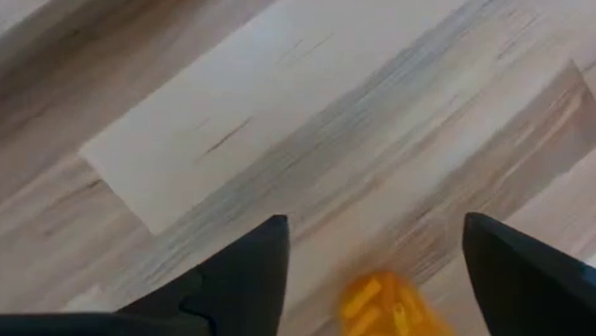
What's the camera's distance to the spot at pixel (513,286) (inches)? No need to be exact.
About 3 inches.

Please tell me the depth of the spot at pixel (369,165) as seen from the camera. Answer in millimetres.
About 165 millimetres.

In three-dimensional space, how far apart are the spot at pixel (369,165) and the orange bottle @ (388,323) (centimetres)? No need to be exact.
About 6 centimetres.

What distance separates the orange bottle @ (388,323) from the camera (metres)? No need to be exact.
About 0.15 metres.

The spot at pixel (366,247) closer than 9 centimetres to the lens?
No.

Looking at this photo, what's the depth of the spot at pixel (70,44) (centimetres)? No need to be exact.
About 15 centimetres.

